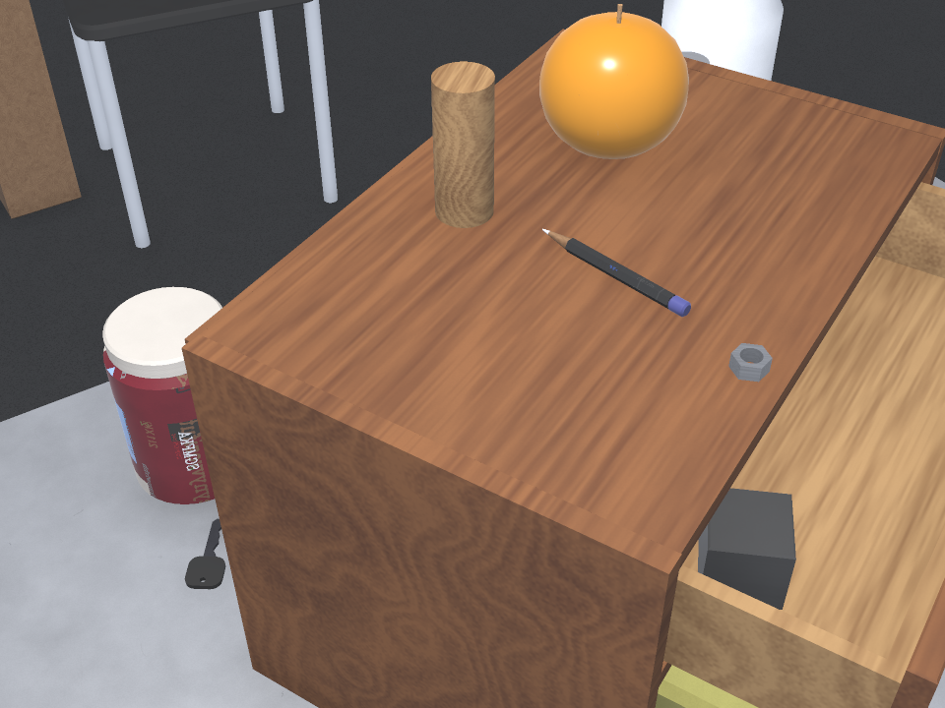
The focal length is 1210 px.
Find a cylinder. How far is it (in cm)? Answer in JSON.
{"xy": [464, 143], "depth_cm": 60.2}
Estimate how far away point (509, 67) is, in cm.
283.8
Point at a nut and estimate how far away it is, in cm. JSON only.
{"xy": [752, 356], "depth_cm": 55.5}
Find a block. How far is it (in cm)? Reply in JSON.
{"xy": [751, 545], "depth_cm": 53.2}
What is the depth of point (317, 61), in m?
2.22
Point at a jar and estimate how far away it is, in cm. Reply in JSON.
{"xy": [159, 390], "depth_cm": 76.2}
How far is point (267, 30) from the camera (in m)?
2.56
